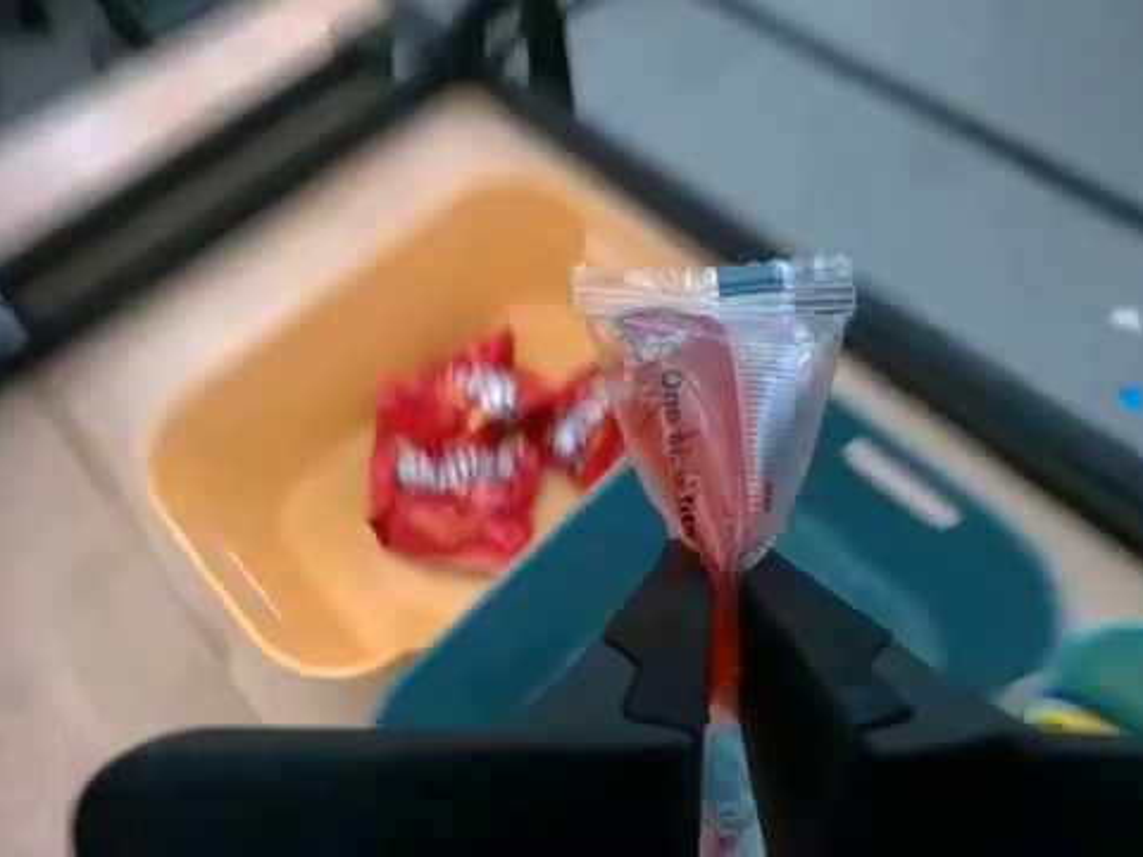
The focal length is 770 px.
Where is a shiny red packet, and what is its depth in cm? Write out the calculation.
Location: (448, 491)
Edges: (369, 496), (533, 505)
Size in pixels = √((533 − 369)² + (505 − 496)²) = 164 px
Physical size ≈ 7.4 cm
Distance = focal length × physical size ÷ size in pixels = 770 × 7.4 ÷ 164 = 34.7 cm
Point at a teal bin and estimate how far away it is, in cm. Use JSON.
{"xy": [946, 582], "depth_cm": 28.9}
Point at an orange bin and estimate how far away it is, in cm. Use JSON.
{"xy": [339, 605], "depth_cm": 33.2}
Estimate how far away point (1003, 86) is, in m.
1.699
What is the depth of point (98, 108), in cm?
50.5
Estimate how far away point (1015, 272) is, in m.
1.449
